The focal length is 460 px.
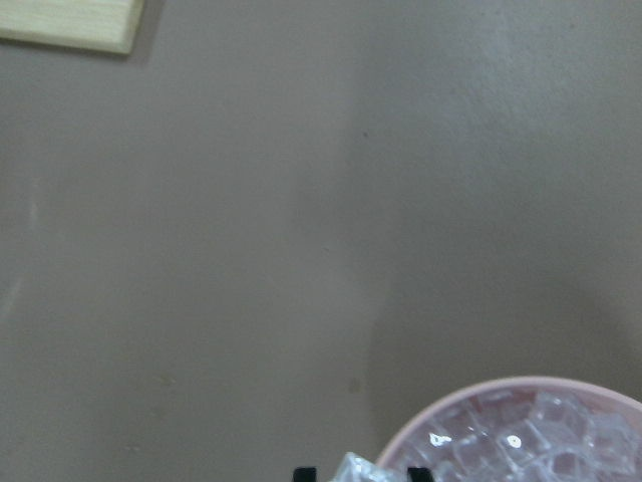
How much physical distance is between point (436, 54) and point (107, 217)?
0.31 meters

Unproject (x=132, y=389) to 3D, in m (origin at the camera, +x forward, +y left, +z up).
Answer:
(0.383, 0.156, -0.124)

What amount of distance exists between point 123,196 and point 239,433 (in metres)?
0.22

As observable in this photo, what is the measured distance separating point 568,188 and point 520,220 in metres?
0.04

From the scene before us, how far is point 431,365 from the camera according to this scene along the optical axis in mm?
341

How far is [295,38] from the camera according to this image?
0.40m

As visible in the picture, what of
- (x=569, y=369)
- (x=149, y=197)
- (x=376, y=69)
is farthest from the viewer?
(x=149, y=197)

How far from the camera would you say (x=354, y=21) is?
387 mm

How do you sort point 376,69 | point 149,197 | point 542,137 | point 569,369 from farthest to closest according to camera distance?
point 149,197
point 376,69
point 542,137
point 569,369

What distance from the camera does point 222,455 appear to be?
362 millimetres

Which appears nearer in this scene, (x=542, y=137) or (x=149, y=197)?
(x=542, y=137)

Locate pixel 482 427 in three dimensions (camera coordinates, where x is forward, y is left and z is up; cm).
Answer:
(27.9, -9.6, -11.3)

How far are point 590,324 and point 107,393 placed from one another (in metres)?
0.38

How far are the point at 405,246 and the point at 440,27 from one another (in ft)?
0.59

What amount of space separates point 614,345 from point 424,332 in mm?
128

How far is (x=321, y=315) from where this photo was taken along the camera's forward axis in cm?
36.1

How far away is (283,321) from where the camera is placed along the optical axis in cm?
36.7

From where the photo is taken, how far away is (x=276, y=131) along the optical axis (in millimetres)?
388

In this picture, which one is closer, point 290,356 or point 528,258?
point 528,258

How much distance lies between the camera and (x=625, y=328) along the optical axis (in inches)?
12.58

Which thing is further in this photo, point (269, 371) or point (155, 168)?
point (155, 168)

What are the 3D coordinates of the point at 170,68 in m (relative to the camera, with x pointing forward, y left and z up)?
(0.415, 0.136, 0.153)

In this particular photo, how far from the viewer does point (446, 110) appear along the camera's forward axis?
1.188 feet
